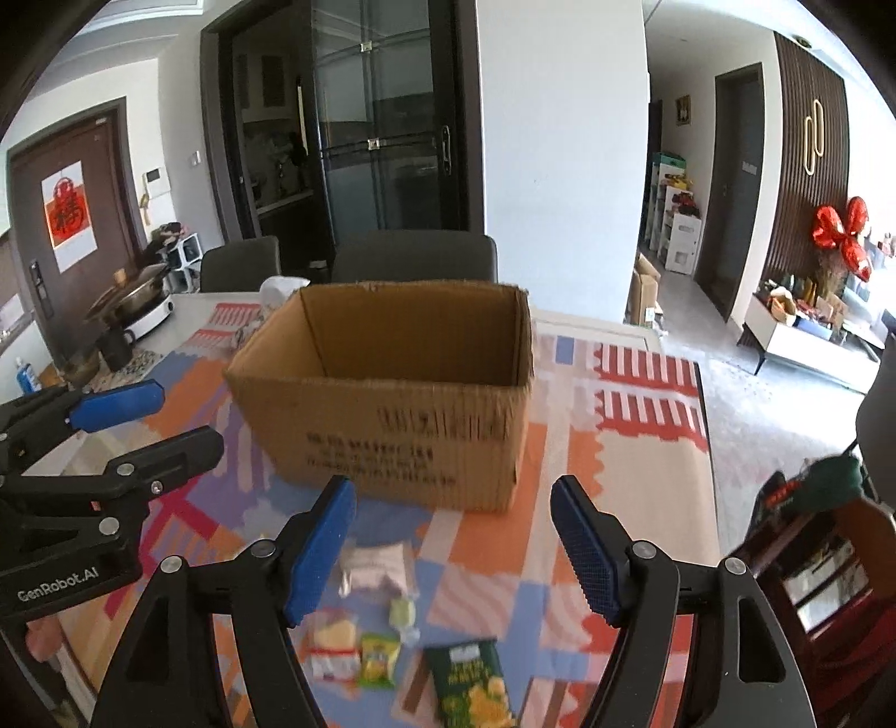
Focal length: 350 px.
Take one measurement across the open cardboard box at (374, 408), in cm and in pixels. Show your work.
Actual span ≈ 19.8 cm
Edges: (365, 493), (389, 282)
Span in the image = √((389 - 365)² + (493 - 282)²) = 212 px
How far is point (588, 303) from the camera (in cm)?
130.9
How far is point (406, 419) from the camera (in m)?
0.217
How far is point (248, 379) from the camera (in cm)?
21.9
